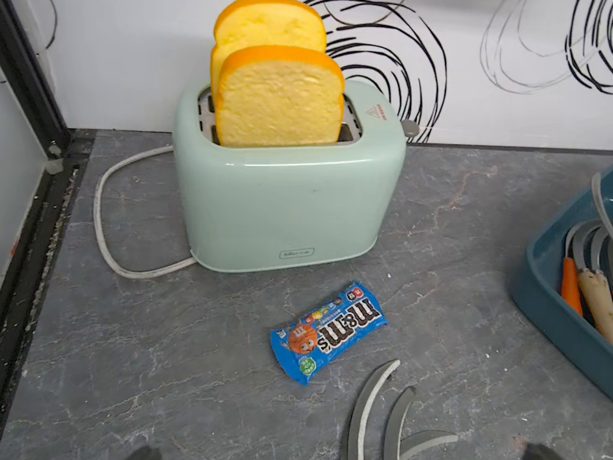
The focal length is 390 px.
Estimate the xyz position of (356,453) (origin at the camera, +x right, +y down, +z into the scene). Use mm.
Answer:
(47, 194, 350)

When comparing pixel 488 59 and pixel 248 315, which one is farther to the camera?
pixel 488 59

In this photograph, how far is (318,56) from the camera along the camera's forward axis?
294 mm

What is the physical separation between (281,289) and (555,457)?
381 millimetres

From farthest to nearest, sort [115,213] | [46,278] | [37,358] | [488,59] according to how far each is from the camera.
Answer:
[488,59]
[115,213]
[46,278]
[37,358]

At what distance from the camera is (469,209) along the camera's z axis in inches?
22.10

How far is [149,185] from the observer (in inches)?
20.41

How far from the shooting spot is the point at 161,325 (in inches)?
16.16

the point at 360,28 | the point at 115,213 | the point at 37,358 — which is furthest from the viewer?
the point at 360,28

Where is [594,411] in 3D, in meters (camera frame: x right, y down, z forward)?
(0.322, 0.190, 0.399)

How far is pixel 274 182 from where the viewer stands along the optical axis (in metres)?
0.35

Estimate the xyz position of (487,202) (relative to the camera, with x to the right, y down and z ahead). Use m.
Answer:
(0.280, -0.039, 0.574)

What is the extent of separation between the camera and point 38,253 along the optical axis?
1.575 feet

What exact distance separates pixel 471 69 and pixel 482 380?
437 mm

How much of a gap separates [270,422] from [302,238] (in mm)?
171

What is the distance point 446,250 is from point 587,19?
0.39m

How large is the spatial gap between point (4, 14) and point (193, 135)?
288 millimetres

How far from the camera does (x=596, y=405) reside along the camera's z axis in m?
0.40

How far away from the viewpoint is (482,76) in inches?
23.68

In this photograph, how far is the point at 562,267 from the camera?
508 mm

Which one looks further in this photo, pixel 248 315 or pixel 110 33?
pixel 110 33

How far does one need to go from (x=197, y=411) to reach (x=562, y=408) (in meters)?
0.38

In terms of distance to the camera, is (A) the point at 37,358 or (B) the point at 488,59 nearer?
(A) the point at 37,358
